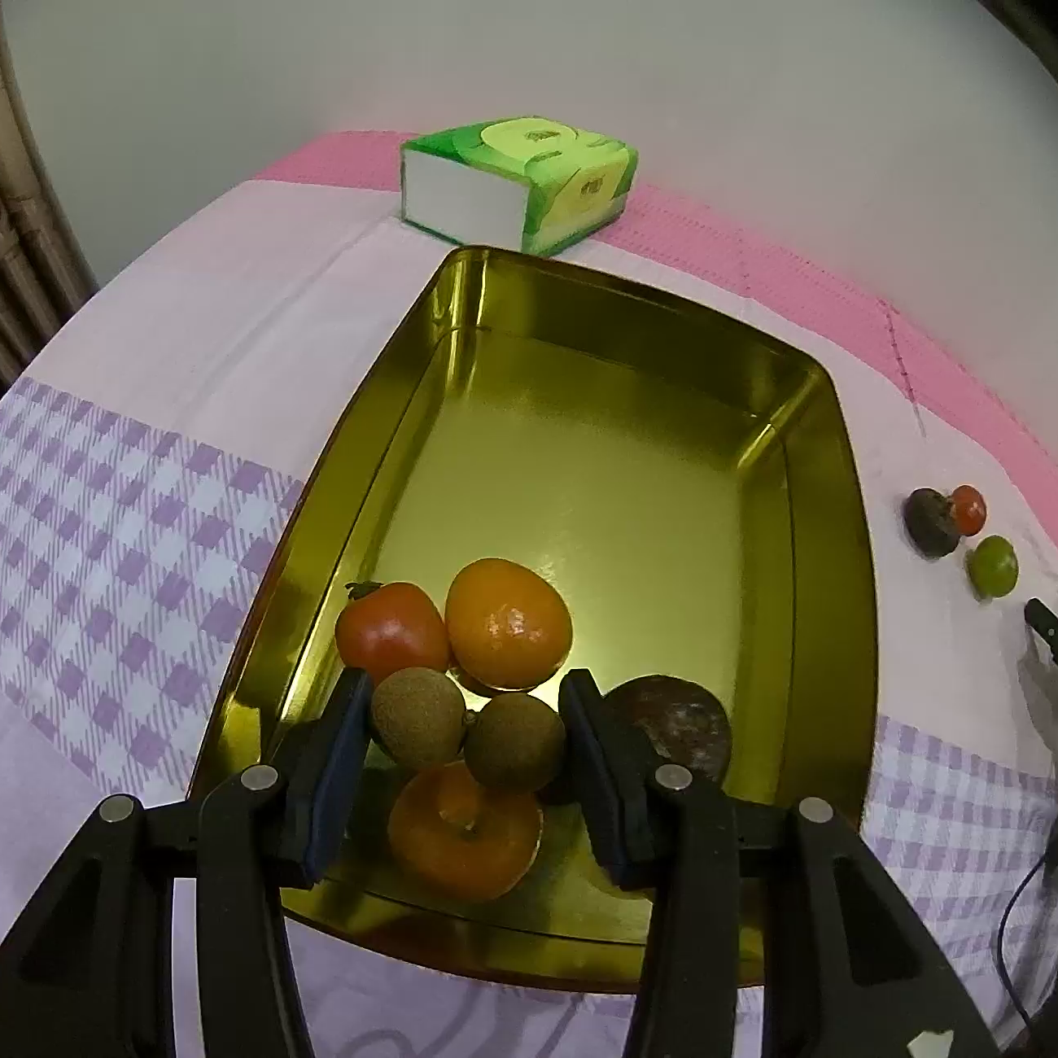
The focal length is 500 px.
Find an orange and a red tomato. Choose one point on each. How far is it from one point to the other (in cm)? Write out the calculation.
Orange: pixel (508, 623), depth ≈ 13.8 cm
Red tomato: pixel (391, 631), depth ≈ 13.7 cm
Difference across the image ≈ 3.2 cm
Depth difference = 13.8 − 13.7 = 0.1 cm
Total distance = √(difference across the image² + depth difference²) = √(3.2² + 0.1²) = 3.2 cm
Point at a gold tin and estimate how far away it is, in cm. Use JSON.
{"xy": [829, 522], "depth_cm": 16.1}
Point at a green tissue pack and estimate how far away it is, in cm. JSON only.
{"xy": [520, 184], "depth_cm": 20.9}
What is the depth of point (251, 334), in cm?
22.3
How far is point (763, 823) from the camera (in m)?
0.07
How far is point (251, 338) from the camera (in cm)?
22.2
